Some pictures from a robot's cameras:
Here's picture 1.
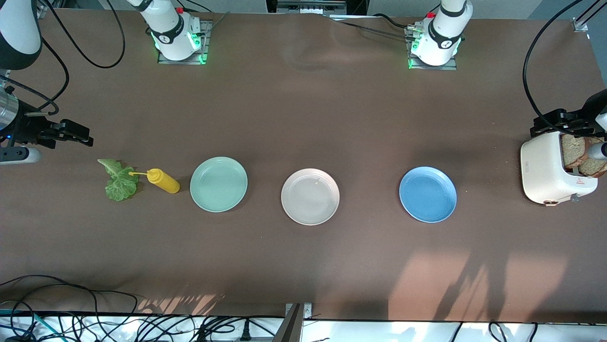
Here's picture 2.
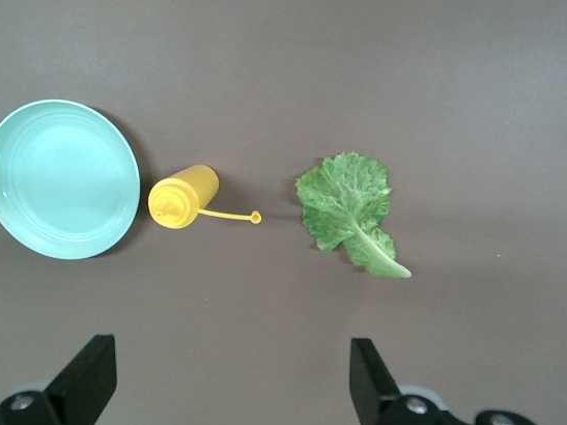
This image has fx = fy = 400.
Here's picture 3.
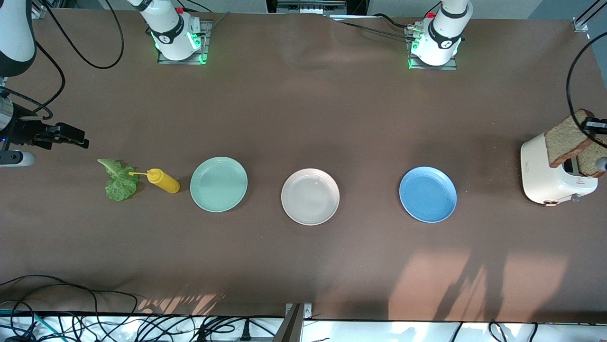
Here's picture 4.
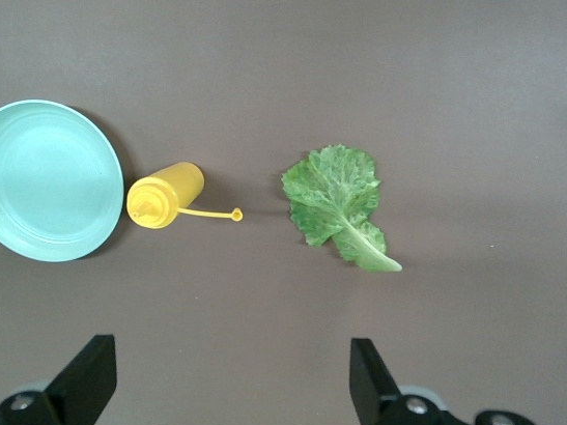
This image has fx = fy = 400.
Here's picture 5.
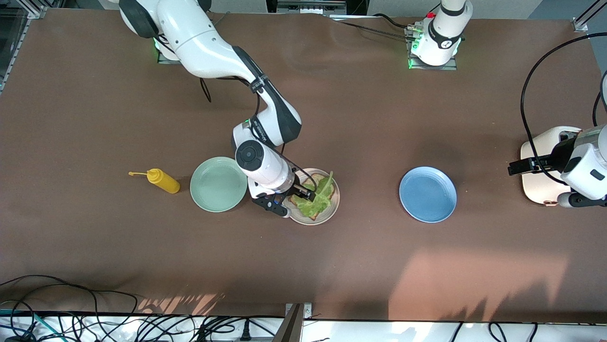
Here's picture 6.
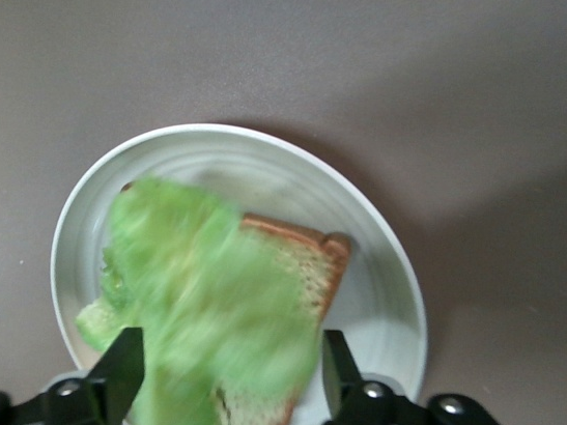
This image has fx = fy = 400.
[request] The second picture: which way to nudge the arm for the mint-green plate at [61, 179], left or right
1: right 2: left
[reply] 2: left
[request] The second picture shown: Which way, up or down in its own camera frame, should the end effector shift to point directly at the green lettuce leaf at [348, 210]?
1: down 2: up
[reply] 2: up
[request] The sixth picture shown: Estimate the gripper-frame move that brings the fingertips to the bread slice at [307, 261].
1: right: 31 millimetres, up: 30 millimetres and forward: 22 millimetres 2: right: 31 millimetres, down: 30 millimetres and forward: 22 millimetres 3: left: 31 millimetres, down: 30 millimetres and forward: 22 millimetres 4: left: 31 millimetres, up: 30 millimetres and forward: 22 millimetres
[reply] 1: right: 31 millimetres, up: 30 millimetres and forward: 22 millimetres
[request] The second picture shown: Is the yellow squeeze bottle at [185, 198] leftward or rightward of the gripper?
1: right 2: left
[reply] 2: left
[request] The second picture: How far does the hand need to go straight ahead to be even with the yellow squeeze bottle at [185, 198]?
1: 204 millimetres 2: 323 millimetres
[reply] 1: 204 millimetres
